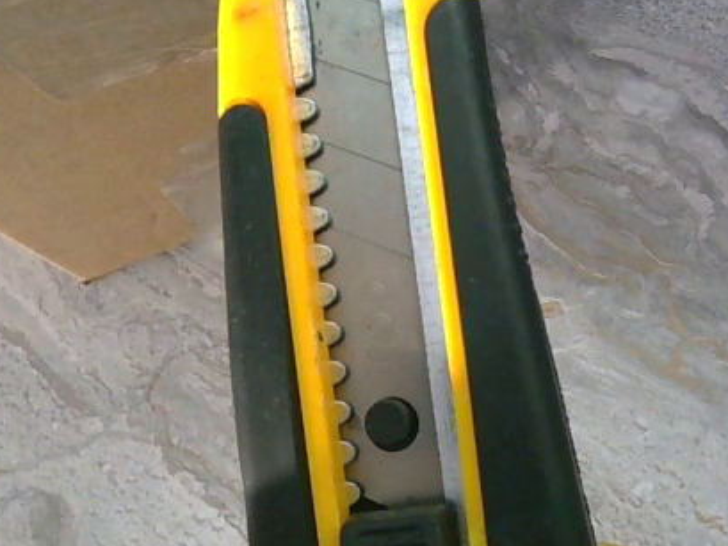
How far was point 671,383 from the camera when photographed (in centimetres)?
22.4

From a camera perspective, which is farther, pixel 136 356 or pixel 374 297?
pixel 136 356

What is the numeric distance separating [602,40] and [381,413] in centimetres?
23.0

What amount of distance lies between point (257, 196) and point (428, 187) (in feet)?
0.060

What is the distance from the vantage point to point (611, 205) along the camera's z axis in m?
0.242

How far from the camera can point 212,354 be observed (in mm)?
241

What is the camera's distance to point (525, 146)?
25.1cm

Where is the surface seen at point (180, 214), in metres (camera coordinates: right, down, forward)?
(-0.056, -0.018, 0.223)

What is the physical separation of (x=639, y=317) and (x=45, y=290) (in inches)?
8.13

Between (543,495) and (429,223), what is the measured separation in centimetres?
3.0

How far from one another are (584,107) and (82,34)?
0.178 metres

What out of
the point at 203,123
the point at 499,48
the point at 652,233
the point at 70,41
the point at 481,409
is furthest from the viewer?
the point at 499,48

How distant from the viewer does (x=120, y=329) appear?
247mm

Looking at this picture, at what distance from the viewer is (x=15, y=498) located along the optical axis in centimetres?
23.5

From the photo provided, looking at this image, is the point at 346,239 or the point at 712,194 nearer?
the point at 346,239

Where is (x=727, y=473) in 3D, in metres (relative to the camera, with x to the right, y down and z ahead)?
(0.120, 0.066, 0.215)

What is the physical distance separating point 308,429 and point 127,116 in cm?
11.7

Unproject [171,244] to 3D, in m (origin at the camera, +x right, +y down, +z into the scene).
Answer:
(-0.065, -0.009, 0.245)

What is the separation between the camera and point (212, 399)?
23.7cm

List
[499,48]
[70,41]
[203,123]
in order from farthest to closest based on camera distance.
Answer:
[499,48]
[203,123]
[70,41]

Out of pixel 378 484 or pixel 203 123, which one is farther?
pixel 203 123

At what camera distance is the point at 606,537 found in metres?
0.214

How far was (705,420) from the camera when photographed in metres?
0.220
